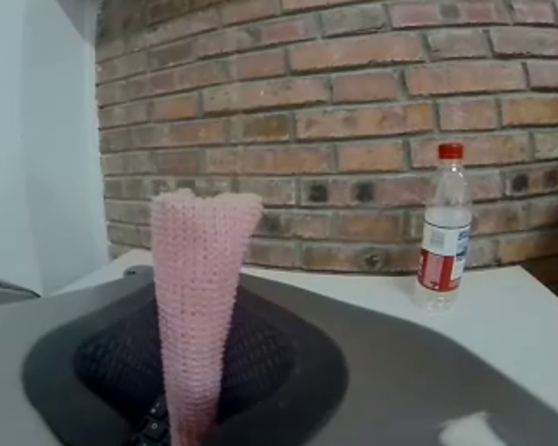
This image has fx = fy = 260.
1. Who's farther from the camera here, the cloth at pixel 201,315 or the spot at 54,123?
The spot at 54,123 is farther.
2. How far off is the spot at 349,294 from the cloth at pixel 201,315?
Close to 39.9 cm.
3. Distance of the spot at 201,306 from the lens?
7.8 cm from the camera.
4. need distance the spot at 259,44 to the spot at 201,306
They're about 47.4 cm apart.
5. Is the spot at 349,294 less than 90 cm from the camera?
Yes
